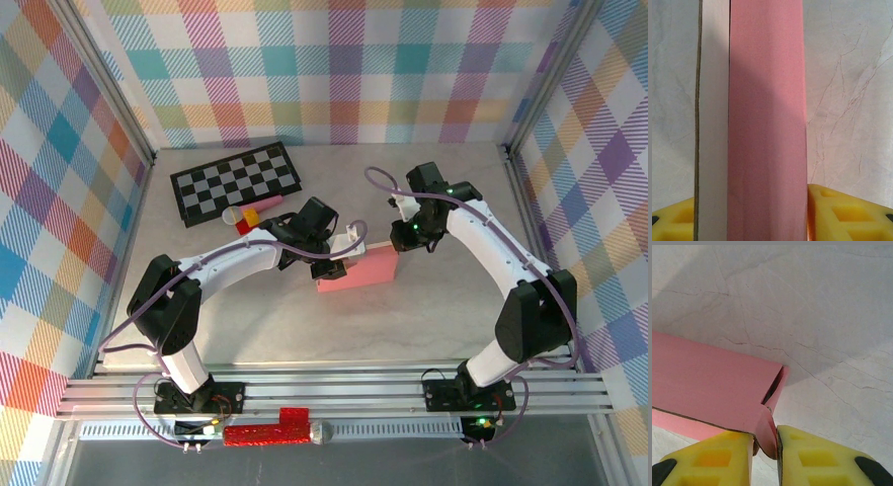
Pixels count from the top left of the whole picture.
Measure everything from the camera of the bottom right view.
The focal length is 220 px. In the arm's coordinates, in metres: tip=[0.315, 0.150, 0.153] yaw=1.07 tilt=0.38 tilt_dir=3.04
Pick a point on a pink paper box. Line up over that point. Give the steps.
Pink paper box: at (681, 381)
Where the gripper would land: (783, 374)
Gap right in the picture: about -0.051 m
Gap up in the picture: about 0.016 m, ignoring height (the point only appears below the landing spot because of the viewpoint)
Picture right, in the arm's axes = (cos(yaw), sin(yaw)) = (cos(1.07), sin(1.07)) = (0.480, 0.877)
Picture up, in the arm's axes = (-sin(yaw), cos(yaw)) = (-0.877, 0.480)
Move = gap right * picture right + gap up * picture up = -0.051 * (0.480, 0.877) + 0.016 * (-0.877, 0.480) = (-0.039, -0.037) m
Target = tip + move = (0.315, 0.150) + (-0.039, -0.037) = (0.276, 0.113) m
Distance to move = sqrt((-0.039)^2 + (-0.037)^2) = 0.054 m
Lined up to begin with (within 0.02 m)? 0.054 >= 0.02, so no
